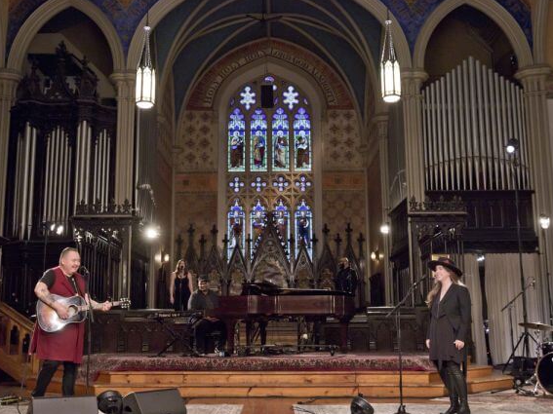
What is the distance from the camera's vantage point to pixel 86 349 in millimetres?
11383

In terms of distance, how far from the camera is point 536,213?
1456cm

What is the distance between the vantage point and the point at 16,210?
15.0 meters

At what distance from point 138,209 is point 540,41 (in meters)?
9.32

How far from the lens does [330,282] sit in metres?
21.2

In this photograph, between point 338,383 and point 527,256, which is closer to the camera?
point 338,383

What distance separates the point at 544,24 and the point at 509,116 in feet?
6.79

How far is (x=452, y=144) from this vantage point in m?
15.1

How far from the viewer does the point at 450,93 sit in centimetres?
1543

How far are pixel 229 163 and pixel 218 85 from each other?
2604mm

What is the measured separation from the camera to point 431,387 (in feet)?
28.1

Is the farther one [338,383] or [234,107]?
[234,107]

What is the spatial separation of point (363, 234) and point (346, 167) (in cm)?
232

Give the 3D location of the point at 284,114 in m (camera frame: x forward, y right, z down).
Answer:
(23.59, 0.26, -3.08)

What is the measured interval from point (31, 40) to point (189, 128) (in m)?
7.78

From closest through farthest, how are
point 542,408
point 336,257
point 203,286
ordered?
point 542,408
point 203,286
point 336,257

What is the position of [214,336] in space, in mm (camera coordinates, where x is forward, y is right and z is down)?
(11086, -968, 2013)

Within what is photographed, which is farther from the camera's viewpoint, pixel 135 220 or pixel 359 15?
pixel 359 15

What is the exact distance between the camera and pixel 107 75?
1770 centimetres

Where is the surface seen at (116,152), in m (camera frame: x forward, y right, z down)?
(15.38, -3.45, -1.18)

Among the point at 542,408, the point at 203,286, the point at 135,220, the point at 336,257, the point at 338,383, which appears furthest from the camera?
the point at 336,257

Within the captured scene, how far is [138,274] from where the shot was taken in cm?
1608

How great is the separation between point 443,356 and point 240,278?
47.3ft
